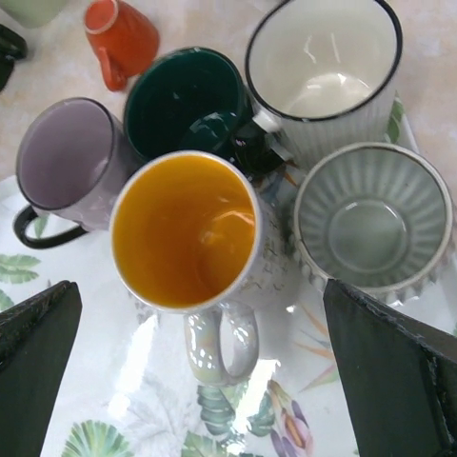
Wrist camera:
left or right for the leaf-patterned tray at (135,408)

left

How far should the end effector advance along its axis to be level with the mug at (202,264), in cm? Just the number.

11.3

Find the depth of the leaf-patterned tray at (135,408). Give it in cm. Just the number.

33.7

